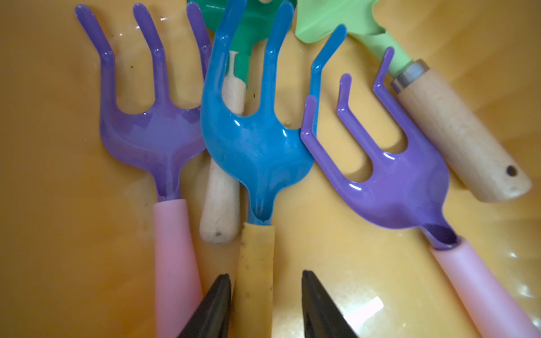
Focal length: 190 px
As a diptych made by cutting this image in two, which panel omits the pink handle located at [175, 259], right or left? right
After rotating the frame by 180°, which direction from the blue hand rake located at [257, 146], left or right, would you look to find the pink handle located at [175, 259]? right
